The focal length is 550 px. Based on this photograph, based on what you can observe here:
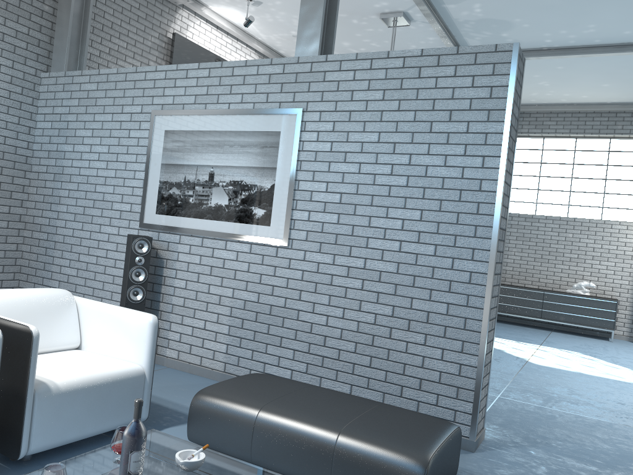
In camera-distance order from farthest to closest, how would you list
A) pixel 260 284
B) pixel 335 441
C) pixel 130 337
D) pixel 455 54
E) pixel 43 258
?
pixel 43 258 > pixel 260 284 > pixel 455 54 > pixel 130 337 > pixel 335 441

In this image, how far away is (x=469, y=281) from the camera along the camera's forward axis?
3.39 m

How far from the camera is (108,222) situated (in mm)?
4892

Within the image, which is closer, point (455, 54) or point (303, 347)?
point (455, 54)

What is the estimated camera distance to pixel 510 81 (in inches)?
131

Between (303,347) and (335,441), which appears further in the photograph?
(303,347)

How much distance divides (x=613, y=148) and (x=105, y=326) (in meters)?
9.41

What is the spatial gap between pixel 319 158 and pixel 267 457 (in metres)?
2.09

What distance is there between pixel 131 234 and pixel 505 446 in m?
3.36

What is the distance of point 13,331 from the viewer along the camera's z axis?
2507 millimetres

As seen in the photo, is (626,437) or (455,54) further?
(626,437)

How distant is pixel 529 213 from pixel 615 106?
2298mm

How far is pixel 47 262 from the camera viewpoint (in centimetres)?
525

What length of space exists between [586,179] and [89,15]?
8463 millimetres

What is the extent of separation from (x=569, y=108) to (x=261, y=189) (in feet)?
25.1

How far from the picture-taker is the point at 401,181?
363 centimetres

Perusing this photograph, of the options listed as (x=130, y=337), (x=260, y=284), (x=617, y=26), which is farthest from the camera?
(x=617, y=26)

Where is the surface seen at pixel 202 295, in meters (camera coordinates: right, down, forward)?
(-0.91, 0.46, 4.36)

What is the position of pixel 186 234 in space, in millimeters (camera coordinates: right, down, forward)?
(-1054, -23, 4463)

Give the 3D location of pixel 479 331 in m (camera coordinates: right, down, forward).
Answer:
(1.00, 0.58, 3.35)

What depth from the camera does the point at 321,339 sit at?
3.85 meters

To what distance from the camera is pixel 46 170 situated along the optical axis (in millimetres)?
5320

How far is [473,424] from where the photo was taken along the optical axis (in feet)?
10.9
